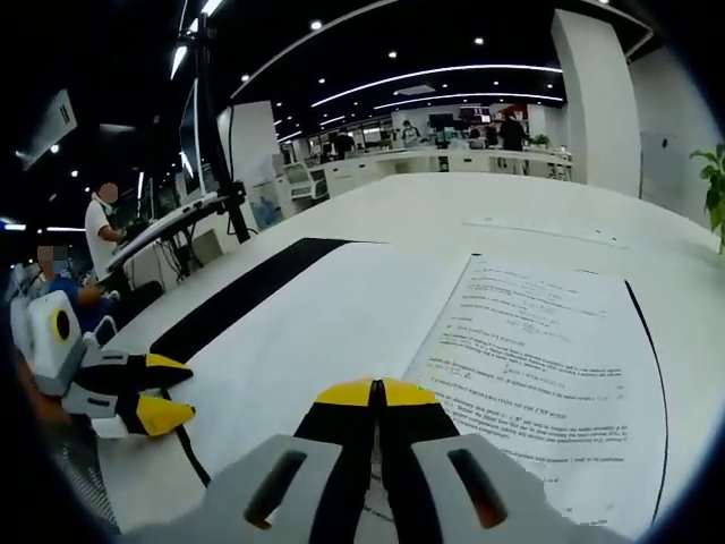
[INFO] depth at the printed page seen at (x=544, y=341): 12.4 cm
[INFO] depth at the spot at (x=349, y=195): 71.4 cm
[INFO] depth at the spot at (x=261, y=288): 28.0 cm
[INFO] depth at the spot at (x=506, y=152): 212.3 cm
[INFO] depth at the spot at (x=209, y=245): 152.6 cm
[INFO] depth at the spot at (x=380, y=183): 83.7 cm
